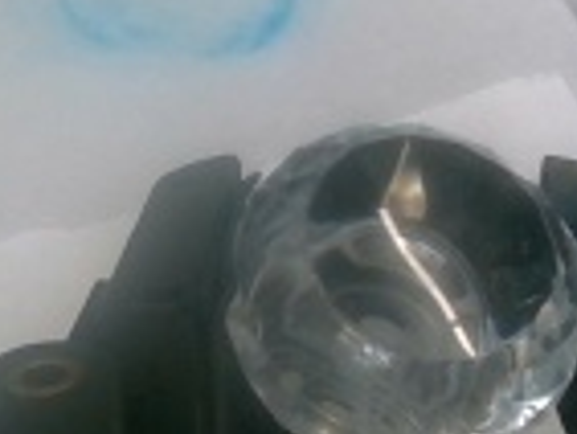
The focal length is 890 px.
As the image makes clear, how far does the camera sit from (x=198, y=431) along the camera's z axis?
0.079 metres

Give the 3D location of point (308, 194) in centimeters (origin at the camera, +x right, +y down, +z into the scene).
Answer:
(0.2, -0.2, 9.1)

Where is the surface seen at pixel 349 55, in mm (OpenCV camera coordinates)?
(12, -32, 174)

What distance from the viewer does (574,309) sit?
3.38 inches

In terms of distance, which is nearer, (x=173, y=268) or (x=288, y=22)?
(x=173, y=268)

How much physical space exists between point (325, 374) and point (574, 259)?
1.08 inches

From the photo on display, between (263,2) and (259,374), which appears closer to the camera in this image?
(259,374)

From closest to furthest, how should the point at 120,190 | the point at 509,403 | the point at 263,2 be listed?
the point at 509,403, the point at 120,190, the point at 263,2

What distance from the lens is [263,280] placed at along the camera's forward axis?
0.290 ft

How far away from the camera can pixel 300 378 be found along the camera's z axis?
0.084m

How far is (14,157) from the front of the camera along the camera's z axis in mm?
160

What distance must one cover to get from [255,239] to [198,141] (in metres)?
0.074

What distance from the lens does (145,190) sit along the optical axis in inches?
6.19

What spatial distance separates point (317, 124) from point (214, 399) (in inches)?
3.54

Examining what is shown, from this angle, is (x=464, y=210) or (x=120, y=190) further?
(x=120, y=190)

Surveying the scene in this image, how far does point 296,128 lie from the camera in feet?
0.540

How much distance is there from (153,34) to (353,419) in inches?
4.37

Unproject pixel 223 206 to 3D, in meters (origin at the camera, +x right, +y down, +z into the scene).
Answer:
(-0.007, -0.001, 0.095)

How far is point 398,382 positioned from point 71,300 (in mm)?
79

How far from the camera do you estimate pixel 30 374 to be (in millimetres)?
74

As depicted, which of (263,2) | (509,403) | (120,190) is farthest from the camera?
(263,2)

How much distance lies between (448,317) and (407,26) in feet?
0.346

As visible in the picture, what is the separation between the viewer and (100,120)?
0.164 metres
